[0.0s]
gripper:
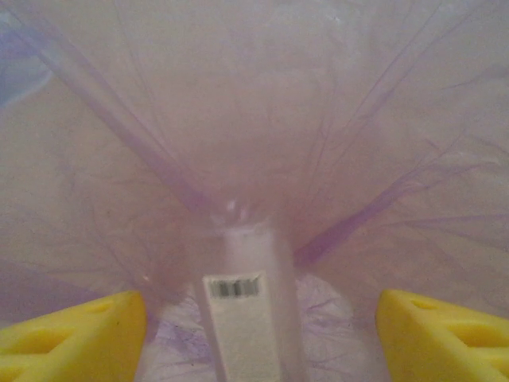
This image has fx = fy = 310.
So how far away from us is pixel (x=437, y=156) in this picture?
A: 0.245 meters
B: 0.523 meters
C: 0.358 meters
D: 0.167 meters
C: 0.358 meters
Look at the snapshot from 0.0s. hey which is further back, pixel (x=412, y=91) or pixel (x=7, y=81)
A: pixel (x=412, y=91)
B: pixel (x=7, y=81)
A: pixel (x=412, y=91)
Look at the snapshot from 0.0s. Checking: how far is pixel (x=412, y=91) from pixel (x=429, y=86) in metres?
0.018 meters
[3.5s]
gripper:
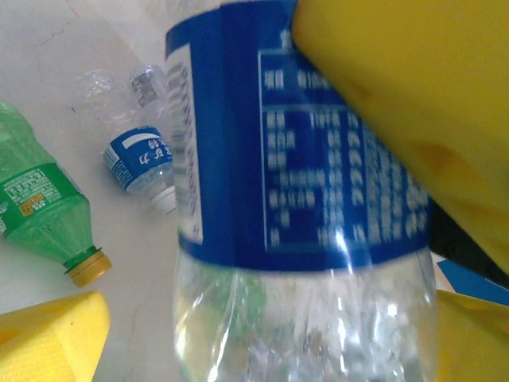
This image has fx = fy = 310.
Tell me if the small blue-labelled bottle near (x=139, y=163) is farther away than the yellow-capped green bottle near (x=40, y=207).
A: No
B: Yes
B: Yes
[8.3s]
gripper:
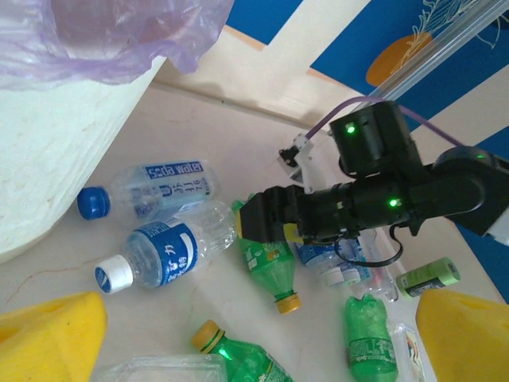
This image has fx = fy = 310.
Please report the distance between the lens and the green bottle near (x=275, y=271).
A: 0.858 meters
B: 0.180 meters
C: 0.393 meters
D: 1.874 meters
C: 0.393 meters
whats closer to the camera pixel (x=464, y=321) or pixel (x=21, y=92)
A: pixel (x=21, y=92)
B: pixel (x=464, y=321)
B: pixel (x=464, y=321)
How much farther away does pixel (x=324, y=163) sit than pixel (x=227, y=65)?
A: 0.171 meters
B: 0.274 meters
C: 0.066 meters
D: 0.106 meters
A: 0.171 meters
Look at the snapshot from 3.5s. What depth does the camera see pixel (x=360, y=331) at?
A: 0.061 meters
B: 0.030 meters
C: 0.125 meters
A: 0.061 meters
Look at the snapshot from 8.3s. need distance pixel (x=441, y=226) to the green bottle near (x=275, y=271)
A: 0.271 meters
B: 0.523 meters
B: 0.523 meters
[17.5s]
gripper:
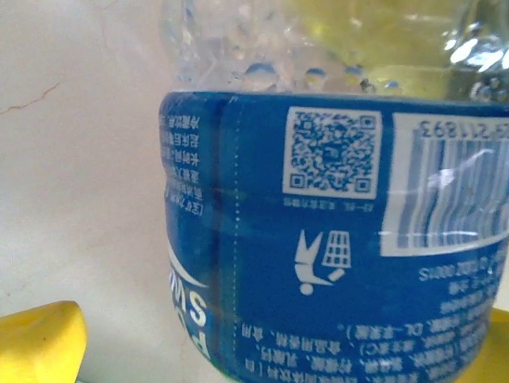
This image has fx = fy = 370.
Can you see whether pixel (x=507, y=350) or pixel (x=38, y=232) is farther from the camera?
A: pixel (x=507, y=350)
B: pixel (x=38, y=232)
B: pixel (x=38, y=232)
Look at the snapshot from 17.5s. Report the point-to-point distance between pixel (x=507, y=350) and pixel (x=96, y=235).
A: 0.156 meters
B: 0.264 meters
B: 0.264 meters
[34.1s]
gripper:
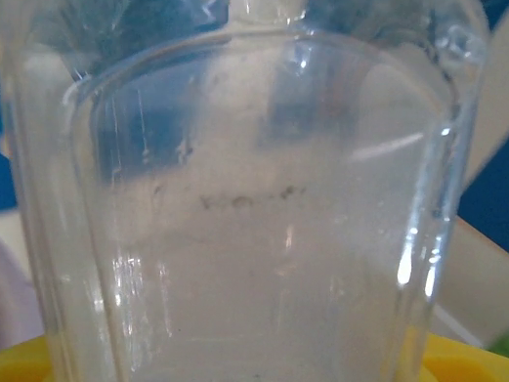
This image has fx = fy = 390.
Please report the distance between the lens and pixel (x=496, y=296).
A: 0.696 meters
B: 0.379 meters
A: 0.696 meters
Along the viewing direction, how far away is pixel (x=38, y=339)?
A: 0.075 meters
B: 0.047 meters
A: 0.075 meters
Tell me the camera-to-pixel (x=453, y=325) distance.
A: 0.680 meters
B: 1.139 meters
A: 0.680 meters
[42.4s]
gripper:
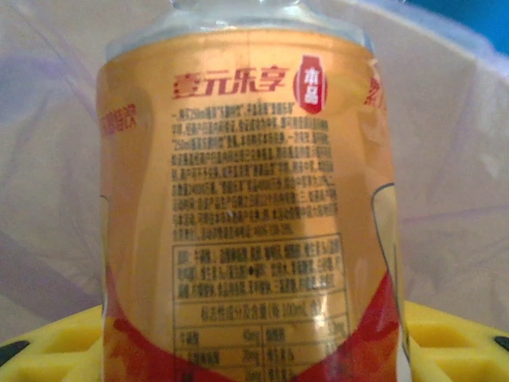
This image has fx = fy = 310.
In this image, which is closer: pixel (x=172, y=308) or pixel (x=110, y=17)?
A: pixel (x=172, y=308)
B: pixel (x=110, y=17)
A: pixel (x=172, y=308)
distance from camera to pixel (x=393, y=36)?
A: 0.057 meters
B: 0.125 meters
B: 0.125 meters
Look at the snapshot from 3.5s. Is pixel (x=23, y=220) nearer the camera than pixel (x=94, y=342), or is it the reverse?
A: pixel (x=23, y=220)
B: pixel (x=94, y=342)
B: pixel (x=94, y=342)
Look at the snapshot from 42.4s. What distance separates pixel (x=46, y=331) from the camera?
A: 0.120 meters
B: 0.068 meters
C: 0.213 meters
B: 0.068 meters
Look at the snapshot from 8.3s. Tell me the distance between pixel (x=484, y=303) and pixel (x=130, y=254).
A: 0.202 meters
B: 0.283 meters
B: 0.283 meters
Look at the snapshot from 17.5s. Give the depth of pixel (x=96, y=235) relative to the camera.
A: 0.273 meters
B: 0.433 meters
A: 0.273 meters
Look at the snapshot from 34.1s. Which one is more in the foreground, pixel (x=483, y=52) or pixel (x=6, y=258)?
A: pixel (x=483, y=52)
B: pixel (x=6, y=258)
B: pixel (x=6, y=258)
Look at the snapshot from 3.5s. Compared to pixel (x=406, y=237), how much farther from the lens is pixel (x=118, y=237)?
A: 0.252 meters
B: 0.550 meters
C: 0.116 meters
A: 0.252 meters
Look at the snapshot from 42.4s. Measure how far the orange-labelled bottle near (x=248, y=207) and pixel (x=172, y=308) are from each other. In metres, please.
0.022 meters
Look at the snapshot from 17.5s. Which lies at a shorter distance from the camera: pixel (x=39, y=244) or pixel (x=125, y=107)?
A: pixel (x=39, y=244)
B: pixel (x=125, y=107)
A: pixel (x=39, y=244)
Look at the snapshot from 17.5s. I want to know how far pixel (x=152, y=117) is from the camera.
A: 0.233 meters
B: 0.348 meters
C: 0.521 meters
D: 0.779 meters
B: 0.348 meters
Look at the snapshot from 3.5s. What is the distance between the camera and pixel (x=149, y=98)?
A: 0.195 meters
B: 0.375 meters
B: 0.375 meters
